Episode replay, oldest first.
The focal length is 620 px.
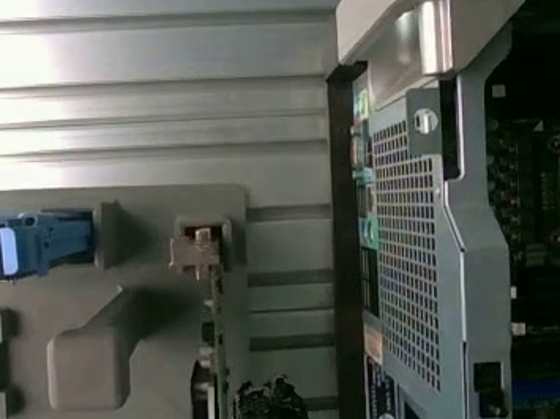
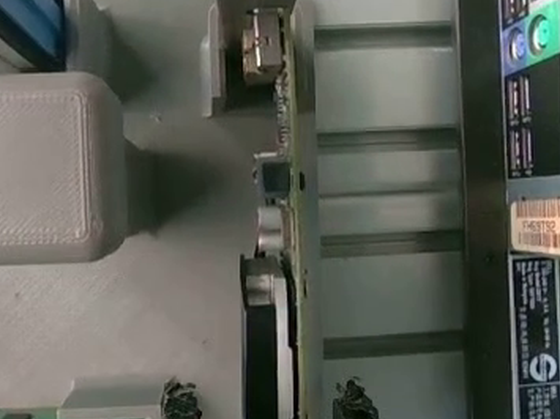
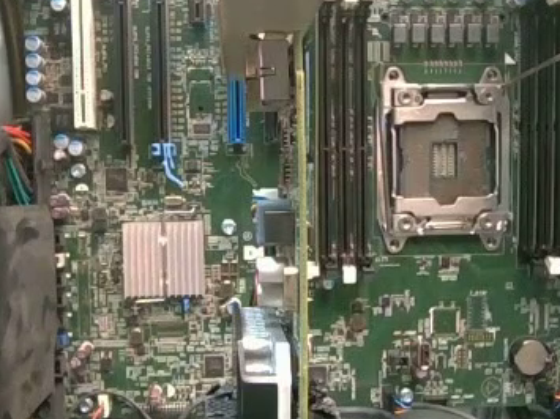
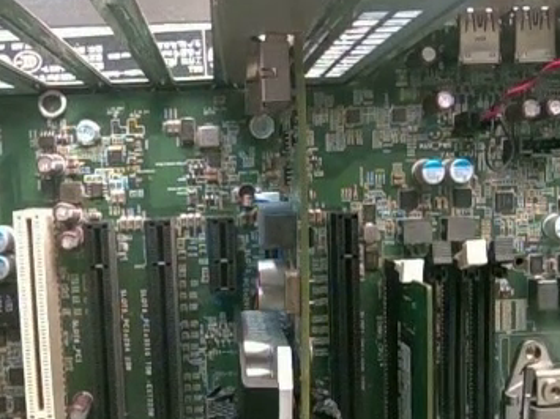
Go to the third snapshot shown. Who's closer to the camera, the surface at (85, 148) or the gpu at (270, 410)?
The gpu at (270, 410).
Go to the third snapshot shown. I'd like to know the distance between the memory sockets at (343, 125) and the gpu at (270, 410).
~24.5 centimetres.
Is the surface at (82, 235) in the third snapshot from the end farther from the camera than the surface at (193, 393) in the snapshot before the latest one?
No.
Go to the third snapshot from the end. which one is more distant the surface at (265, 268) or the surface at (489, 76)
The surface at (489, 76).
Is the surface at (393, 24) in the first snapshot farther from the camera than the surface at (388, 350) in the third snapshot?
No.
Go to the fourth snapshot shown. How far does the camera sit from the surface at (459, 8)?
~12.2 centimetres.
